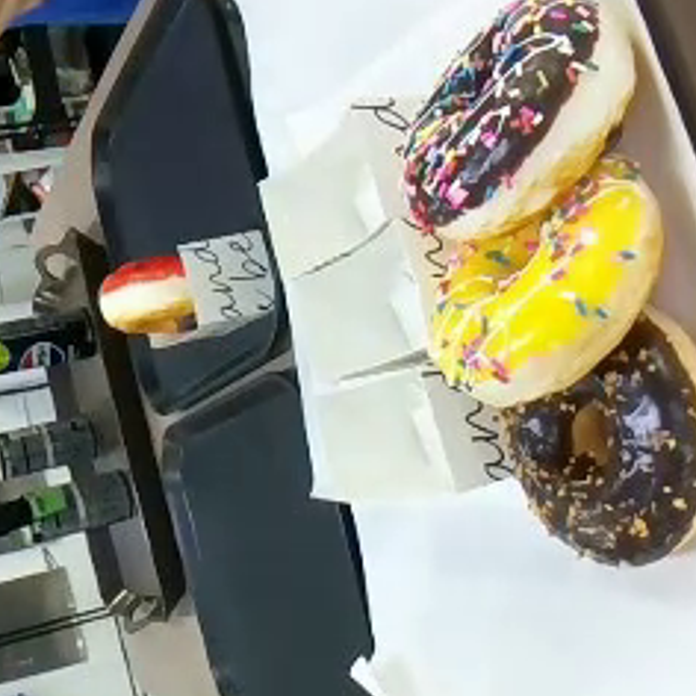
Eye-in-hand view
[request] If the photo were mistakenly rotated 180 degrees and then flipped top-to-bottom, which side of centre would the glazed donut be on, right or left?
[reply] Right
[request] To put the glazed donut dead centre, is aiming the camera a bit more to the left the correct fix?
[reply] Yes
[request] Were the photo reflected across its vertical midline, where would the paper at (688, 679) end up, left or right?
[reply] Left
